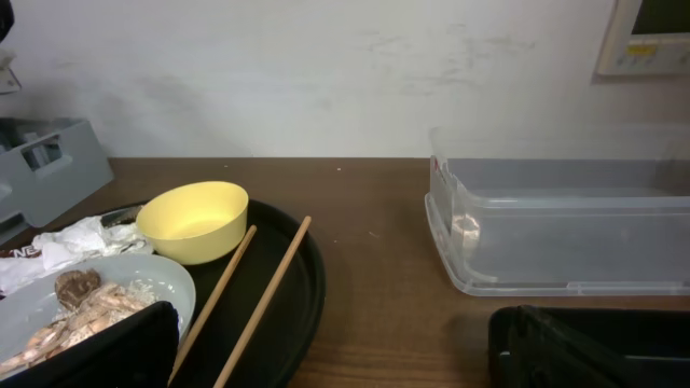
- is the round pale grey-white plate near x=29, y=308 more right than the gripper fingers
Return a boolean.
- false
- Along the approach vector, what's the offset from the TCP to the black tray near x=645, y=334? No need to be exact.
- 12 cm
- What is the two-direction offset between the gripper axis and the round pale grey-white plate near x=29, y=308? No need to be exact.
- left: 29 cm, down: 16 cm
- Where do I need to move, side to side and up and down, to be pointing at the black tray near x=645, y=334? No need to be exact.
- right: 22 cm, down: 13 cm
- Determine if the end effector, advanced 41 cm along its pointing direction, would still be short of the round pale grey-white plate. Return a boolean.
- false
